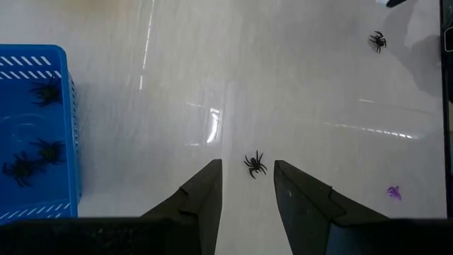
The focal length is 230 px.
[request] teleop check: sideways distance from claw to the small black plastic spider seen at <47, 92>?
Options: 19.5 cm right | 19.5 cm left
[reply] 19.5 cm left
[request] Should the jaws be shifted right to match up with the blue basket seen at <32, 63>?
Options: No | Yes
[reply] No
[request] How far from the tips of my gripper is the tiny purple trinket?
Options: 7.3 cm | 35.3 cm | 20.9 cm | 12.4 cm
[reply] 35.3 cm
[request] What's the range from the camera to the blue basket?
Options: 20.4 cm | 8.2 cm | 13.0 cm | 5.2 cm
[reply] 20.4 cm
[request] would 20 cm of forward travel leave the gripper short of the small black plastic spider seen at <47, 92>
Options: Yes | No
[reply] No
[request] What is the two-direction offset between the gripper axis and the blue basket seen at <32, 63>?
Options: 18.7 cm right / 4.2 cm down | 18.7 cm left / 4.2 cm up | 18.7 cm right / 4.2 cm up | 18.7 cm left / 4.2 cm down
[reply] 18.7 cm left / 4.2 cm up
